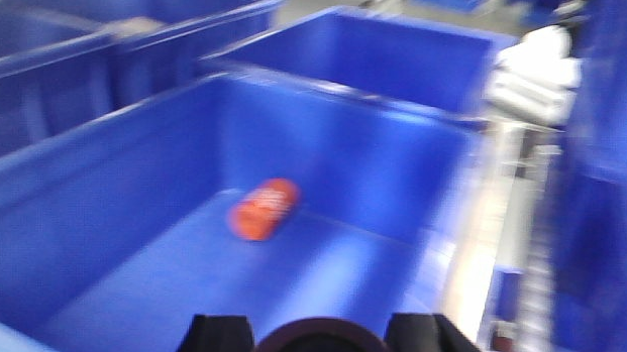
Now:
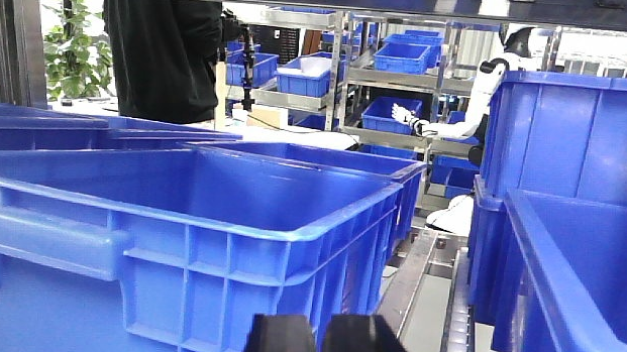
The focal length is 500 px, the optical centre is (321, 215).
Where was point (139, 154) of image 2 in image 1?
[152, 108]
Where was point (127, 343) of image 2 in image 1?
out of view
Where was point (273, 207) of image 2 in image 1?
[318, 148]
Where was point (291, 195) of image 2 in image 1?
[340, 136]
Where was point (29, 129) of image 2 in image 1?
[18, 74]
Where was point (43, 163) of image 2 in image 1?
[29, 171]
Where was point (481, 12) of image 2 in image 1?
out of view
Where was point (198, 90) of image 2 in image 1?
out of view
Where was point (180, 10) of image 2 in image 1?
out of view
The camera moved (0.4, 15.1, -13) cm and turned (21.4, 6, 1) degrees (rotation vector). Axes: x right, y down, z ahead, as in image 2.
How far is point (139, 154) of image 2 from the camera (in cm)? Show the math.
Same point in image 1: (152, 108)
Lens distortion: small
With the camera's turn undone = (152, 108) rotated by (-21.4, -6, -1) degrees = (92, 300)
Disparity in y = 300 − 154 = 146 px
Pixels from centre = 300 − 215 = 85 px
Depth = (focal length × move down − pixels from centre × move ahead) ÷ disparity = (500 × 15.1 − 85 × (-13)) ÷ 146 = (7550 − (-1105)) ÷ 146 = 8655 ÷ 146 = 59.3 cm
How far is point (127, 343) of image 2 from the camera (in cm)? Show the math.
Same point in image 1: out of view, so can't triangulate
Depth by eye ≈ 30.8 cm
